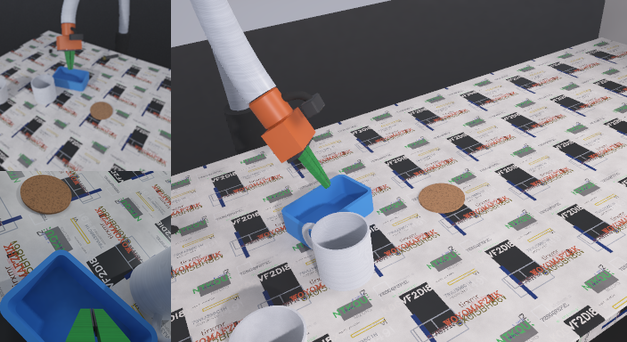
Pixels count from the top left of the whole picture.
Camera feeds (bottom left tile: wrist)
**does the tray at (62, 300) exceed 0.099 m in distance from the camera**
Yes.

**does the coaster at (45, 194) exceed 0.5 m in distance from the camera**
No.

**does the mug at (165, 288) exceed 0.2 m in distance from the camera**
No.

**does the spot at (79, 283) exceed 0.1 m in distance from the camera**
Yes.

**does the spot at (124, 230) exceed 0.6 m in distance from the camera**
No.

